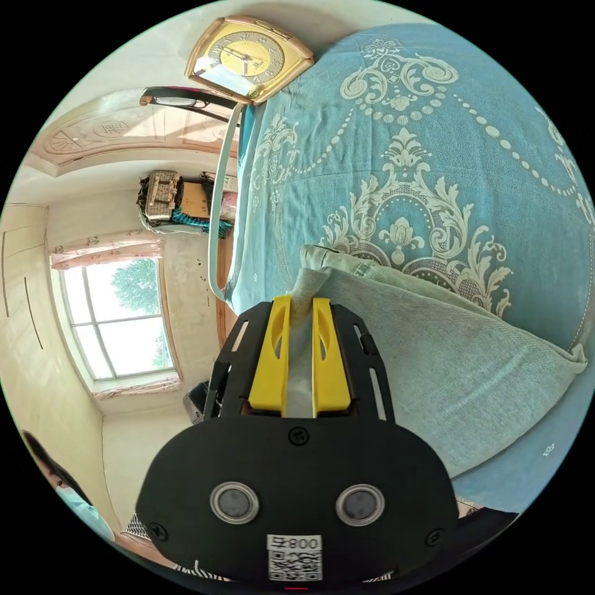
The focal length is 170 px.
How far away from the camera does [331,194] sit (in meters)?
0.288

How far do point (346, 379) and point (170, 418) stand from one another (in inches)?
189.04

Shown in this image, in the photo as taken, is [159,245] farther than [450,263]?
Yes

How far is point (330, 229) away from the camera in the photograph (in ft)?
0.990

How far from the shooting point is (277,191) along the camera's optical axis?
41.8 centimetres

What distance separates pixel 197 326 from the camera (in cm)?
299.6

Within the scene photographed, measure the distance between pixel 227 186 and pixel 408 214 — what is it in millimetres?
2150

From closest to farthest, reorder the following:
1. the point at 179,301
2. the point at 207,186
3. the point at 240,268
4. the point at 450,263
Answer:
the point at 450,263
the point at 240,268
the point at 207,186
the point at 179,301

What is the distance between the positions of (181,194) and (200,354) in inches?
113.46

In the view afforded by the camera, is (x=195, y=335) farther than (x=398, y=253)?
Yes

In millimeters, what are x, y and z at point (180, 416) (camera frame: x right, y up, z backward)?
(-2705, -2663, -3034)

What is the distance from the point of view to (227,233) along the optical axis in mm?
2387

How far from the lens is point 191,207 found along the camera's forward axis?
170.6 centimetres

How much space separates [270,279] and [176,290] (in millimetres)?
2882

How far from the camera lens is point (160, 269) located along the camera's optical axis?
228.1 centimetres

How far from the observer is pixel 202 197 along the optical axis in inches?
68.52

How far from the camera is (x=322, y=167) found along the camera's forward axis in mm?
290

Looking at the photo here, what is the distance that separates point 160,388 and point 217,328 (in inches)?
71.70

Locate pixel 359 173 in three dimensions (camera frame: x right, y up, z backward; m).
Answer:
(0.107, 0.216, -0.233)

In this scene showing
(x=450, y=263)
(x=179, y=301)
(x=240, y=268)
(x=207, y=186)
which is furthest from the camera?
(x=179, y=301)

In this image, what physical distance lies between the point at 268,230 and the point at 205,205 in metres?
1.978

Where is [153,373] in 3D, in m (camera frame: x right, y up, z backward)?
(-2.991, -1.473, -2.748)
